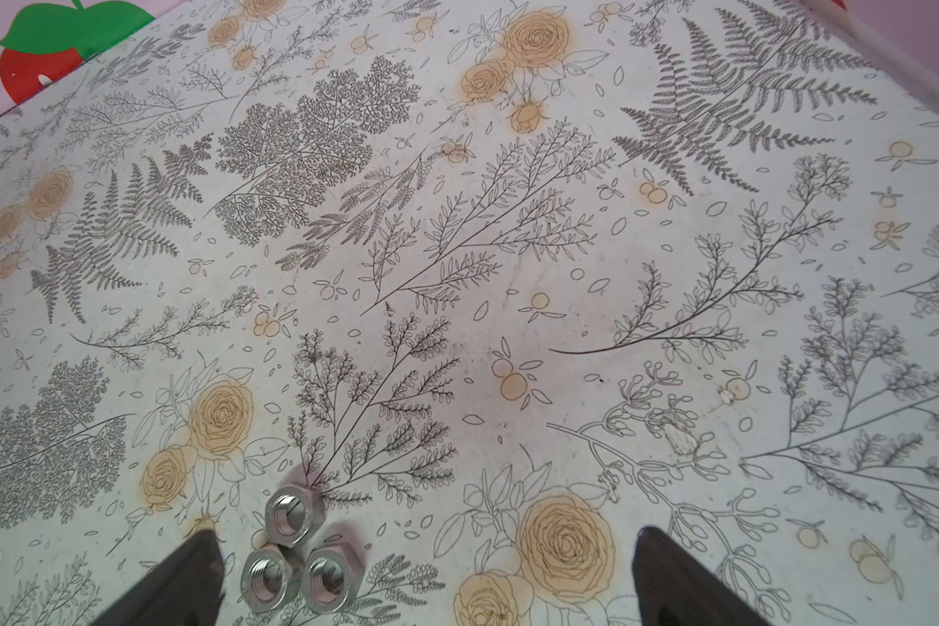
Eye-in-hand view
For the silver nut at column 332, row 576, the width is 27 millimeters.
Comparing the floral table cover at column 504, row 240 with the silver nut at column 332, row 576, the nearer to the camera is the silver nut.
